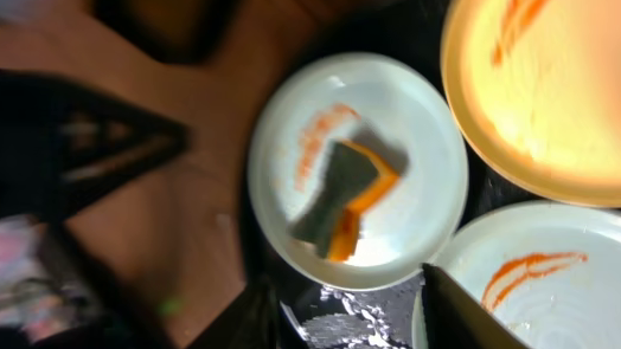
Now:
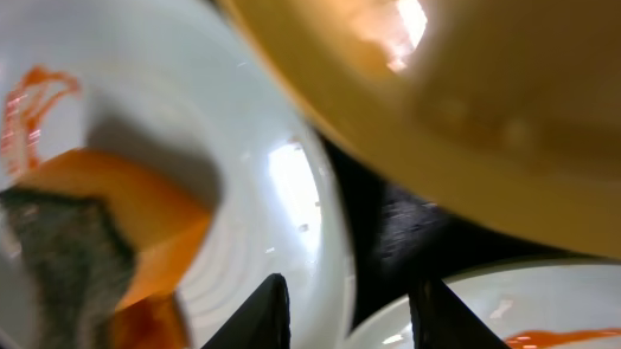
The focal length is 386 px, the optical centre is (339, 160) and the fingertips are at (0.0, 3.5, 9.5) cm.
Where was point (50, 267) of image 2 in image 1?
[332, 177]
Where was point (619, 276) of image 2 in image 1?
[583, 219]
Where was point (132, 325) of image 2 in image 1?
[342, 221]
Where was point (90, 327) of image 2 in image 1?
[335, 209]
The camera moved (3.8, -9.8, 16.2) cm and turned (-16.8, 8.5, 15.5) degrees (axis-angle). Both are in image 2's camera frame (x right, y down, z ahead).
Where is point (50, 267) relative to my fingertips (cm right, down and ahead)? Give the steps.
Same point in image 1: (332, 177)
Lens distortion: small
Without the rotation = (332, 177) rotated by (16.8, -8.5, -15.5) degrees = (263, 72)
Disparity in x = 263 - 50 = 213 px
Pixels from centre = 263 - 339 = -76 px
Depth = (focal length * move right - pixels from centre * move ahead) / disparity = (386 * 3.8 - (-76) * 16.2) / 213 = (1466.8 - (-1231.2)) / 213 = 2698 / 213 = 12.7 cm
Right of the camera = (x - centre x) * depth / focal length = (50 - 339) * 12.7 / 386 = -9.5 cm
Down from the camera = (y - centre y) * depth / focal length = (267 - 160) * 12.7 / 386 = 3.5 cm
Offset = (right, down, depth) - fingertips = (-9.5, 3.5, 12.7) - (0.0, 3.5, 9.5) = (-9.5, 0.0, 3.2) cm
Between the fingers? no
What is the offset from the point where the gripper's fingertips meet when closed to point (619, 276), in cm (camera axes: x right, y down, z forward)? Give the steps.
Same point in image 1: (583, 219)
Lens distortion: small
Without the rotation = (583, 219) rotated by (16.8, -8.5, -15.5) degrees = (505, 50)
Disparity in y = 50 - 276 = -226 px
Pixels from centre = 50 - 160 = -110 px
Depth = (focal length * move down - pixels from centre * move ahead) / disparity = (386 * (-9.8) - (-110) * 16.2) / (-226) = (-3782.8 - (-1782)) / (-226) = -2000.8 / (-226) = 8.9 cm
Right of the camera = (x - centre x) * depth / focal length = (619 - 339) * 8.9 / 386 = 6.5 cm
Down from the camera = (y - centre y) * depth / focal length = (276 - 160) * 8.9 / 386 = 2.7 cm
Offset = (right, down, depth) - fingertips = (6.5, 2.7, 8.9) - (0.0, 3.5, 9.5) = (6.5, -0.8, -0.6) cm
Between the fingers? no
